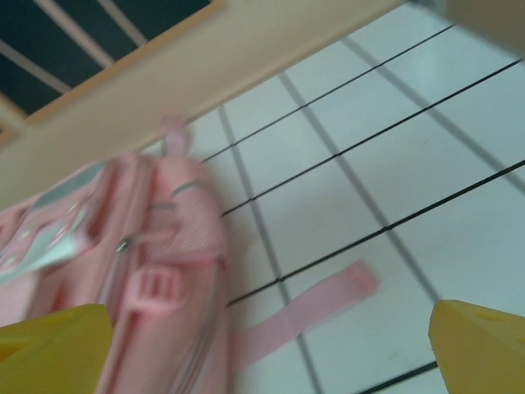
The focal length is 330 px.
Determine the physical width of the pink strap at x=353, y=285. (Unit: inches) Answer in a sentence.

Side to side, the width of the pink strap at x=353, y=285 is about 0.9 in.

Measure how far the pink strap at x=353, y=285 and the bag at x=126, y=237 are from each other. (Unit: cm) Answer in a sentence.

The distance of the pink strap at x=353, y=285 from the bag at x=126, y=237 is about 18.0 cm.

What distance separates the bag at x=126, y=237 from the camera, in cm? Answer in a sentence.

The camera sees the bag at x=126, y=237 at a depth of 25.2 cm.

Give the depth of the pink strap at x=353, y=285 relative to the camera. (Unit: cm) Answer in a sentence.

The pink strap at x=353, y=285 is at a depth of 25.0 cm.

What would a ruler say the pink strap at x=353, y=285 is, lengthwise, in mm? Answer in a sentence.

A ruler laid along the pink strap at x=353, y=285 would read about 128 mm.

